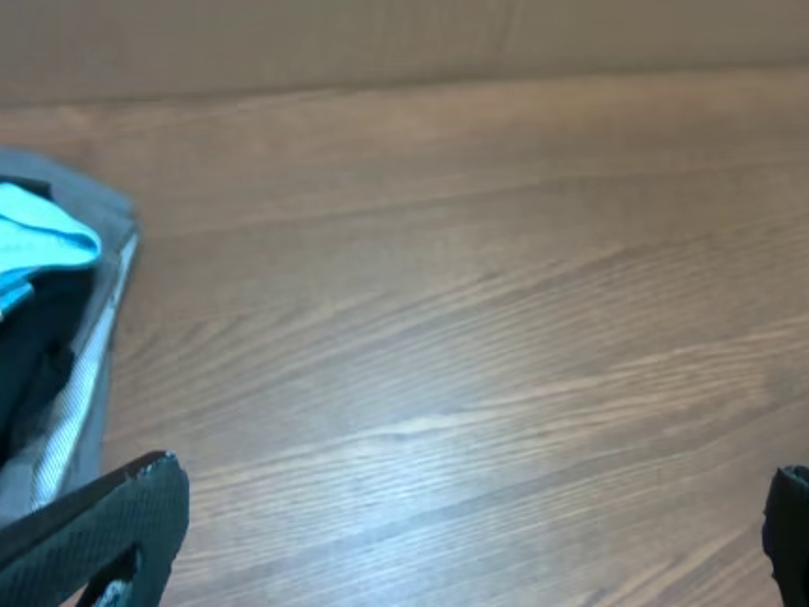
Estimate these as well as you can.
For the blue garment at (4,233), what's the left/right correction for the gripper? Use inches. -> left 11.5 in
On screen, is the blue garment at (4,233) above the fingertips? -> yes
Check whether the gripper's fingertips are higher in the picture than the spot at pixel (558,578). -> yes
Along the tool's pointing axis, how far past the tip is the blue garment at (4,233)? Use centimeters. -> 26.9 cm
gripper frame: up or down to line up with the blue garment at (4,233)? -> down
